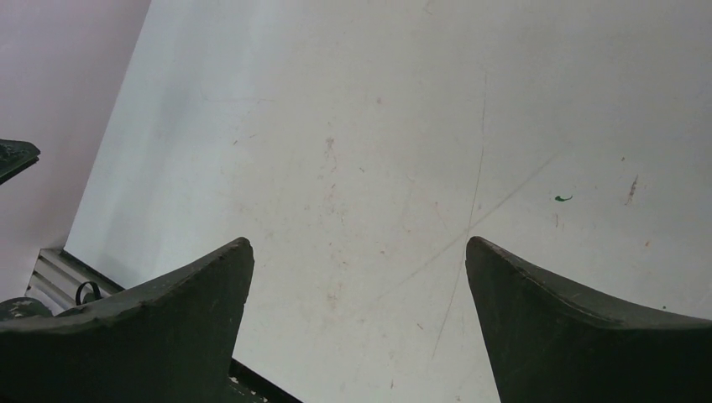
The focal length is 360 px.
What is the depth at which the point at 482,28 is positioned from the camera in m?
0.35

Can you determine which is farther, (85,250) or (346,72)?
(85,250)

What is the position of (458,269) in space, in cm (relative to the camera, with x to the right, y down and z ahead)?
(8.6, 5.9, 31.5)

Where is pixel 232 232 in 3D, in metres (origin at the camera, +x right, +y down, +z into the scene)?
(-0.157, 0.038, 0.450)

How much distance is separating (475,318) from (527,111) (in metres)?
0.18

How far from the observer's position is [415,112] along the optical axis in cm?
36.6

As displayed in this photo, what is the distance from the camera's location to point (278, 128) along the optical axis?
45.0 cm

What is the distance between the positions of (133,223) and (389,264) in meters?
0.43

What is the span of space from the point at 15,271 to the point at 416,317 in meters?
0.75

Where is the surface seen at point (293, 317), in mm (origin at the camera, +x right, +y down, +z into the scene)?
(-70, 123, 384)

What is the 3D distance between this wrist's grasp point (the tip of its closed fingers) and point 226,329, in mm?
58

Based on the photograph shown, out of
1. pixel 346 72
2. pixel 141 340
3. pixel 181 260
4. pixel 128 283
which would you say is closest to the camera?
pixel 141 340

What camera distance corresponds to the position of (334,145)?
1.325ft

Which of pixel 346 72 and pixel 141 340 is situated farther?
pixel 346 72

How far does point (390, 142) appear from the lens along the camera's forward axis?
0.37 metres

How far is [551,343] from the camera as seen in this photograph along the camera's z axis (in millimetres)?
83

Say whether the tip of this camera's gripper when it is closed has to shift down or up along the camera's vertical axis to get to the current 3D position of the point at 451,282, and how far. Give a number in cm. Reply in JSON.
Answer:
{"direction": "down", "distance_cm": 5.2}

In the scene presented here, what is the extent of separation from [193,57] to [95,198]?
0.30 metres

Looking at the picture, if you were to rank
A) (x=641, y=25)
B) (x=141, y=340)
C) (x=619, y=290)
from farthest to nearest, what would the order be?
(x=641, y=25)
(x=619, y=290)
(x=141, y=340)

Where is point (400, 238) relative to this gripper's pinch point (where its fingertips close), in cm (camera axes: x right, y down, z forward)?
(4.0, 1.7, 19.7)

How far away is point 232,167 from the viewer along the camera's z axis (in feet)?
1.56

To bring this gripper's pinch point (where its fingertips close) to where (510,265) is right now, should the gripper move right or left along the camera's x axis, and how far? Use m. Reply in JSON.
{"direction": "right", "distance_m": 0.045}

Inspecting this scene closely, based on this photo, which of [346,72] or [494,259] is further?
[346,72]

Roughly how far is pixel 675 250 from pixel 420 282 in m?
0.19

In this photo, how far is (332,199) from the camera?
1.282ft

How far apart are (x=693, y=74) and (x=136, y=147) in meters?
0.70

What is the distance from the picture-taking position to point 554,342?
0.08m
